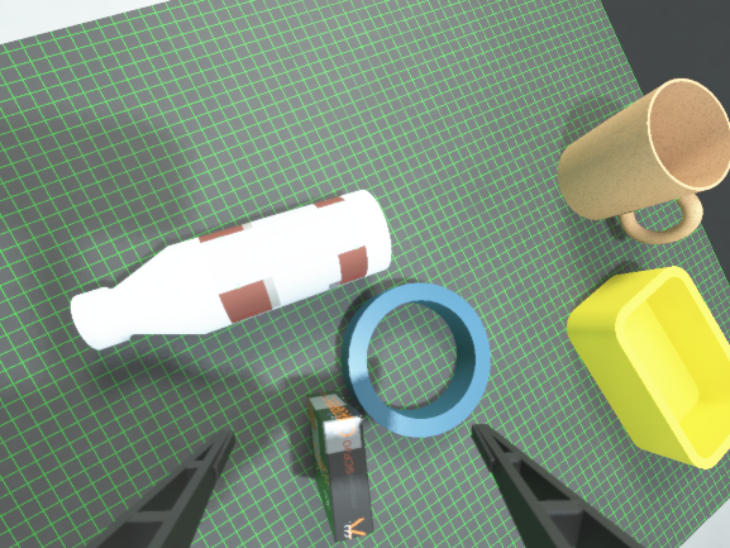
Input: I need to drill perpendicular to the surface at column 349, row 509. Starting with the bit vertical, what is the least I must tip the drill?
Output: 0 deg
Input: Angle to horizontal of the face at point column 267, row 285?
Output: 33 deg
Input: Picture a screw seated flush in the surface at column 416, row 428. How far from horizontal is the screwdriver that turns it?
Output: 90 deg
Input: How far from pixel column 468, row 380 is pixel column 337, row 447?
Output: 11.4 centimeters
